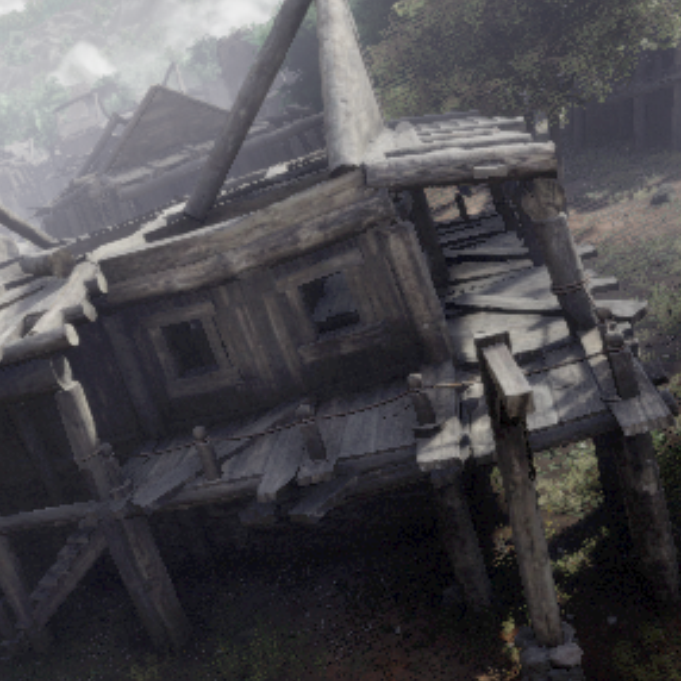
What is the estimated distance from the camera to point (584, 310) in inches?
467

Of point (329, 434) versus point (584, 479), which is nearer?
point (329, 434)

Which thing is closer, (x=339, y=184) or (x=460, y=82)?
(x=339, y=184)

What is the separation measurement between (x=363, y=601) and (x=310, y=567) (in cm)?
143

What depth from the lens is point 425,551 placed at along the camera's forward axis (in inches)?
494

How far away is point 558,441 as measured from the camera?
985 cm

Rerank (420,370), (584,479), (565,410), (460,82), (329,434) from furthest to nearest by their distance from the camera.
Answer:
(460,82) > (584,479) > (420,370) > (329,434) > (565,410)

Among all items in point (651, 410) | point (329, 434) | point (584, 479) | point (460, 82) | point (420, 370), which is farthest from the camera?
point (460, 82)

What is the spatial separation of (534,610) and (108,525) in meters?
6.09

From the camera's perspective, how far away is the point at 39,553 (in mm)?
13888

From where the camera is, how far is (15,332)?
35.3ft

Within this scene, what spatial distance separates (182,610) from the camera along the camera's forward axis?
11.5 m

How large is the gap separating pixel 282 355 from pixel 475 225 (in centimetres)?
1134

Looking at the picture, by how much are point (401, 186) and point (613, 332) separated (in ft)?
12.0

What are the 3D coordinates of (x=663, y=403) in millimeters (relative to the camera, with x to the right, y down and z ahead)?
(3451, 803, 9310)

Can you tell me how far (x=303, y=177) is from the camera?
14354mm

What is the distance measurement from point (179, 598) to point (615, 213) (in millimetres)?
22009

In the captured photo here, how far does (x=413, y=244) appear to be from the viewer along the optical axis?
1179 cm

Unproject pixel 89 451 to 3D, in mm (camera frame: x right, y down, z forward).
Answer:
(-3690, 1602, 10674)

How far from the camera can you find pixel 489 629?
402 inches

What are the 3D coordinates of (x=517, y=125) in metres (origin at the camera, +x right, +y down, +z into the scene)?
(2.97, -3.67, 15.69)

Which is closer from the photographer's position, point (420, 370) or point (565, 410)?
point (565, 410)

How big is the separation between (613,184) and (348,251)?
2388 centimetres
